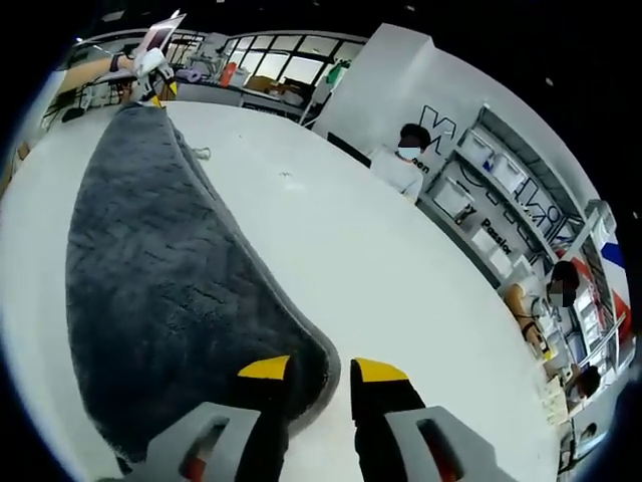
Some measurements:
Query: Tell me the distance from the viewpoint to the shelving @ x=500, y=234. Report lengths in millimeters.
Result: about 1624 millimeters
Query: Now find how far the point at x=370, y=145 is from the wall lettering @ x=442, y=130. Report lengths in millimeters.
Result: about 878 millimeters
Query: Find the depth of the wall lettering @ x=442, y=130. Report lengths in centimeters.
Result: about 172.1 centimeters
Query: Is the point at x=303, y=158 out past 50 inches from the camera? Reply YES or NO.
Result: NO
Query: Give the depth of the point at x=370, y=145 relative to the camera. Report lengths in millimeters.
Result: about 2154 millimeters
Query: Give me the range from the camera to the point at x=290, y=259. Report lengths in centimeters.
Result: about 20.8 centimeters
